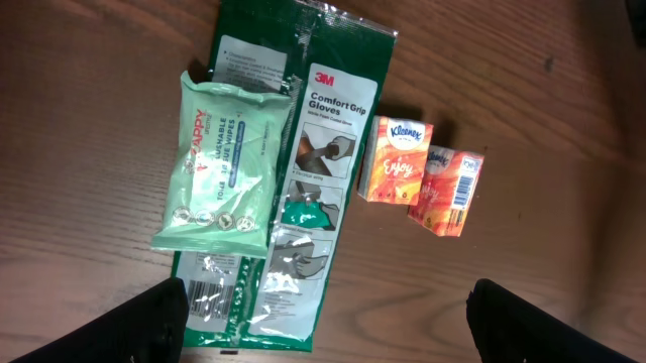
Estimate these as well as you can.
**Question:** If the hand sits mid-frame, which side of it, left or right, has more room to spare because of the barcode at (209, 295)?
**Answer:** Right.

**Question:** Could a small rightward step, from the camera's view, help line the gripper up with the barcode?
**Answer:** No.

